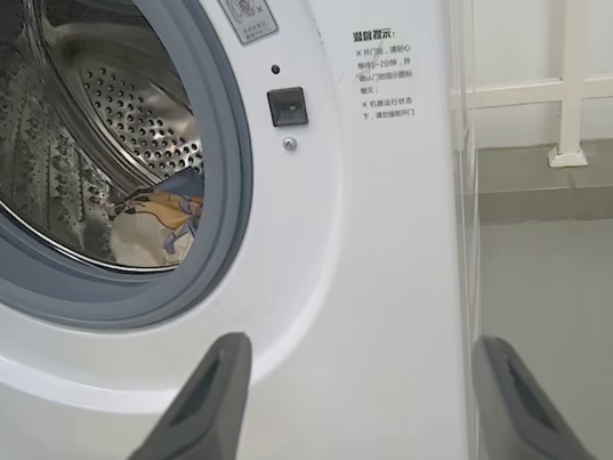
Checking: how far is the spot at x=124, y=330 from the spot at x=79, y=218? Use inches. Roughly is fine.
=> 11 inches
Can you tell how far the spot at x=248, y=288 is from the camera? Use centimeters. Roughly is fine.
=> Around 41 centimeters.
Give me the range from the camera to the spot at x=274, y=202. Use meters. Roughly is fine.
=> It's roughly 0.37 meters from the lens.
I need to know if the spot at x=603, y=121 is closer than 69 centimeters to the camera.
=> no
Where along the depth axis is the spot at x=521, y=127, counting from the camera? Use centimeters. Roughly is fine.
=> Estimated at 113 centimeters.
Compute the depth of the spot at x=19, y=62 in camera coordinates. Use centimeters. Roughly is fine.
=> Maybe 72 centimeters.
